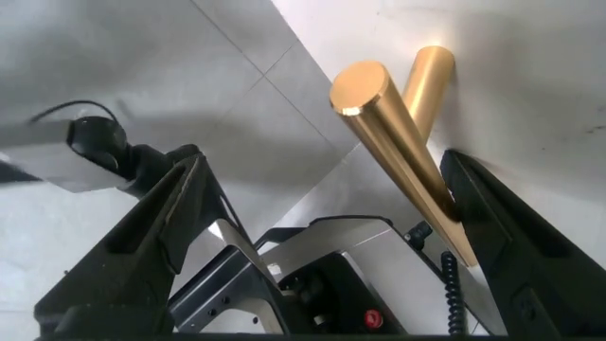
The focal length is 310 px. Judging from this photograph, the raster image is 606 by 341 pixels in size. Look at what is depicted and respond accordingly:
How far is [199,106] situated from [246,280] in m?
0.404

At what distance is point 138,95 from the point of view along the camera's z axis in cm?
60.0

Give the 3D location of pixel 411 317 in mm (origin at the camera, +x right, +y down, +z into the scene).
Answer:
(177, 239, 497)

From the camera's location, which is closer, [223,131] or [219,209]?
[219,209]

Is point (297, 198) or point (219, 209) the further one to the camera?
point (297, 198)

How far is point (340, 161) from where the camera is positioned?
0.980 meters

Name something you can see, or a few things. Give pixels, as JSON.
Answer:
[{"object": "handle", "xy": [393, 133]}]

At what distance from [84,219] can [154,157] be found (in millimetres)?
320

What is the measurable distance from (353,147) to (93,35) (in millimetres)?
702

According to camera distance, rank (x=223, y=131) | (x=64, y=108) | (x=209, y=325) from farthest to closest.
1. (x=223, y=131)
2. (x=64, y=108)
3. (x=209, y=325)

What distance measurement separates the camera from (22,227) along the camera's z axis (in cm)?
62.7

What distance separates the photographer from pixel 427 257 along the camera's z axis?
54.4 centimetres

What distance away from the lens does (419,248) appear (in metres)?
0.552

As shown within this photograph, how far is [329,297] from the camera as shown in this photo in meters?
0.591

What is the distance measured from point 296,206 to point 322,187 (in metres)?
0.112

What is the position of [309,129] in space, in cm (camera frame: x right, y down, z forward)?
(2.0, -11.1, 84.0)

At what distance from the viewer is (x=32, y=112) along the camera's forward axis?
1.749ft

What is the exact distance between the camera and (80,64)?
0.525 m
